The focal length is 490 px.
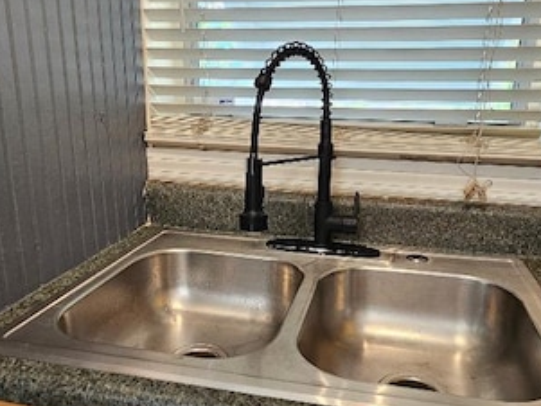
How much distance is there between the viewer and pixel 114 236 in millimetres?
1112

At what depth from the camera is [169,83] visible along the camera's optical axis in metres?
1.24

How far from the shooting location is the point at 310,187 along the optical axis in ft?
3.81

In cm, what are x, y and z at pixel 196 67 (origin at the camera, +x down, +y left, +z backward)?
(-33, 18, -120)

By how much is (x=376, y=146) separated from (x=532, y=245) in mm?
395

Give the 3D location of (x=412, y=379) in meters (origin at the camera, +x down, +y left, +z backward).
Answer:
(0.33, -0.27, -0.91)

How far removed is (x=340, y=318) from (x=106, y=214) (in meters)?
0.54

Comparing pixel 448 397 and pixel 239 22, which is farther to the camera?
pixel 239 22

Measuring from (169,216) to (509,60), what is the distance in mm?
855

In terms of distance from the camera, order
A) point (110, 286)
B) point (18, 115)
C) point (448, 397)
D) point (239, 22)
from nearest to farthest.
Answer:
point (448, 397) → point (18, 115) → point (110, 286) → point (239, 22)

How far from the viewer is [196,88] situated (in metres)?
1.22

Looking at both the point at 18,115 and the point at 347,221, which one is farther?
the point at 347,221

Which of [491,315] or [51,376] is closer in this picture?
[51,376]

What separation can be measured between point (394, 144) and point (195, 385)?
0.71 m

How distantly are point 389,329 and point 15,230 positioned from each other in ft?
2.34

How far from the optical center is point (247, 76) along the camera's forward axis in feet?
3.88

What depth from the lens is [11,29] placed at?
2.54ft

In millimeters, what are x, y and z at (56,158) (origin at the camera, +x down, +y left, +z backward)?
(-80, 382, -898)

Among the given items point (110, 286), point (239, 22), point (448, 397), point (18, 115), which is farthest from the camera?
point (239, 22)

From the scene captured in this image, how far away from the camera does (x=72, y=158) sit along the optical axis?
95cm

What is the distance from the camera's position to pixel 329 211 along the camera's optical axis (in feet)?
3.40

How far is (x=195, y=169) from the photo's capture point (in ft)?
4.01

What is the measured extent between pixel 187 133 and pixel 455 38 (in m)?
0.66
